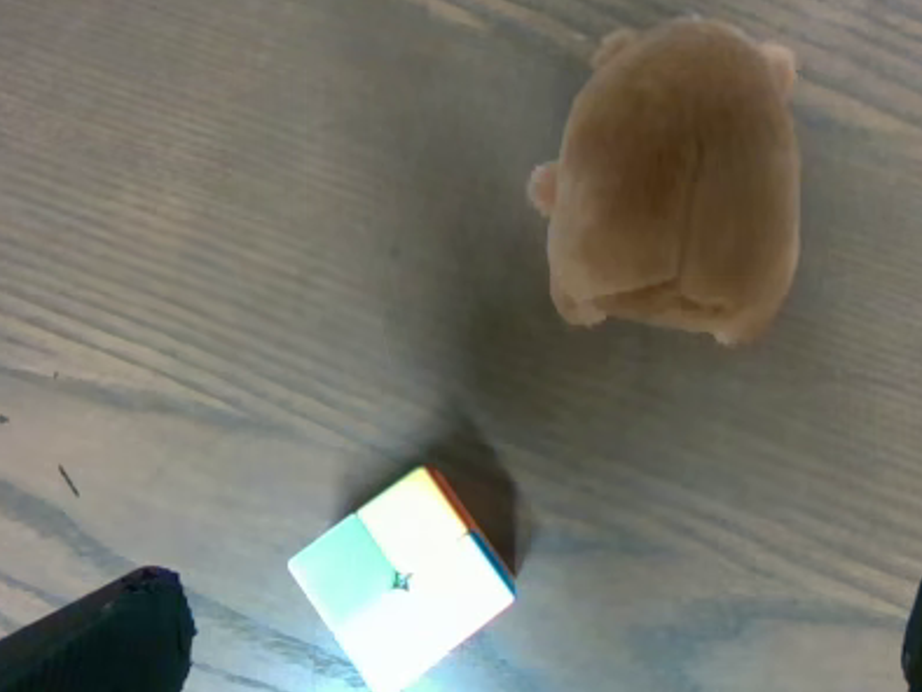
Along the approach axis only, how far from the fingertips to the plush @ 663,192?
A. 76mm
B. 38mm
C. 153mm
C
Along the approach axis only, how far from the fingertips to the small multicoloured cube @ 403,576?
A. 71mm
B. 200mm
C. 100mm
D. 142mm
C
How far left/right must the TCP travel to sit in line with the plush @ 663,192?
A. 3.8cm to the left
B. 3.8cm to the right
B
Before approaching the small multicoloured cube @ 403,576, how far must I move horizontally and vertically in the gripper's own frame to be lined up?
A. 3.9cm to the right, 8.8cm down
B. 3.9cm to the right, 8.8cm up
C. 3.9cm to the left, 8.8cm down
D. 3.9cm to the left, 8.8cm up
C
